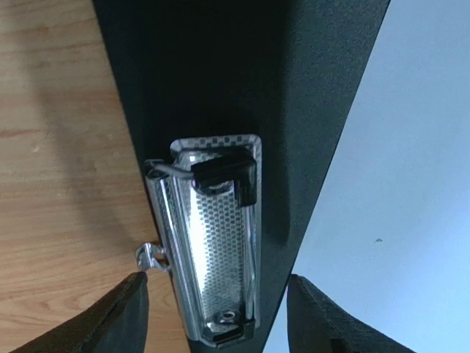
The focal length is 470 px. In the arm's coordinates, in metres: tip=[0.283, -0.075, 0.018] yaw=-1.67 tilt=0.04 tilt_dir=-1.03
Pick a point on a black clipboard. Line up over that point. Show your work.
Black clipboard: at (240, 60)
Going straight down, the gripper lands at: (217, 287)
Offset right in the picture ≈ 0.005 m
Offset up in the picture ≈ 0.073 m
Picture right, in the arm's axes = (cos(yaw), sin(yaw)) = (cos(-1.67), sin(-1.67)) = (-0.099, -0.995)
Picture up, in the arm's axes = (-sin(yaw), cos(yaw)) = (0.995, -0.099)
Move = offset right × picture right + offset up × picture up = 0.005 × (-0.099, -0.995) + 0.073 × (0.995, -0.099) = (0.072, -0.012) m
Target = tip + move = (0.283, -0.075) + (0.072, -0.012) = (0.355, -0.087) m
Distance to move = √(0.072² + (-0.012)²) = 0.073 m
Lined up before the move (within 0.02 m)? 0.073 ≥ 0.02, so no
